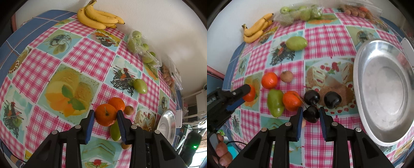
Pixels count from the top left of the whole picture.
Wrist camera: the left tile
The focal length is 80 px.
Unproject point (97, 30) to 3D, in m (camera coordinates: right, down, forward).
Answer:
(-0.034, -0.256, 0.264)

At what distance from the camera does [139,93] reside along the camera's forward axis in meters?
0.233

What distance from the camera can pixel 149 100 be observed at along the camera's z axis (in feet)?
0.853

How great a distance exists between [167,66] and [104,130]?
0.527 m

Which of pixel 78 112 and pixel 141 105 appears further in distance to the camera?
pixel 141 105

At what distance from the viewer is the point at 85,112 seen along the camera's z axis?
0.551 feet

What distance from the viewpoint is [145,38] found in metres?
0.284

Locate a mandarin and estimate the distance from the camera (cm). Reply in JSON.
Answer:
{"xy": [106, 114], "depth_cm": 10.8}

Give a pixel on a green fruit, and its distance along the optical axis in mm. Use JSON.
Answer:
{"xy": [114, 131], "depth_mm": 151}

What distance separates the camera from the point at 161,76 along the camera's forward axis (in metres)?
0.357

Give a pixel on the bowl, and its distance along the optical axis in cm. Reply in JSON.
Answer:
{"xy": [166, 124], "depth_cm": 27.6}

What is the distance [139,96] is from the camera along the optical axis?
0.799 feet

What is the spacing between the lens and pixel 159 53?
35.1cm

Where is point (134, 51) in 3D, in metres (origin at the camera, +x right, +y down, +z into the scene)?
(0.118, -0.155, 0.273)

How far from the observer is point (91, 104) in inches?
7.05

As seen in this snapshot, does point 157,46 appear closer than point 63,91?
No

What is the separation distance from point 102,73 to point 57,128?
178 millimetres

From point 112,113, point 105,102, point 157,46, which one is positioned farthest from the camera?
point 157,46

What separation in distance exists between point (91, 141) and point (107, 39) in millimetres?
338

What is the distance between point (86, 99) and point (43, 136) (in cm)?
13.7
